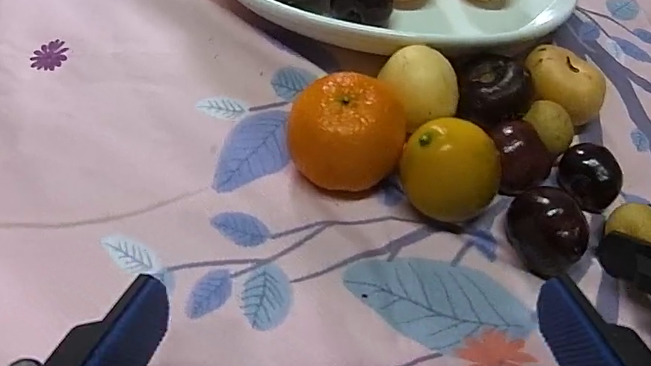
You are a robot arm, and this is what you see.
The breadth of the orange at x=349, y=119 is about 44 mm.
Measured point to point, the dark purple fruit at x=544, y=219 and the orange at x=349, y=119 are 80 mm apart.
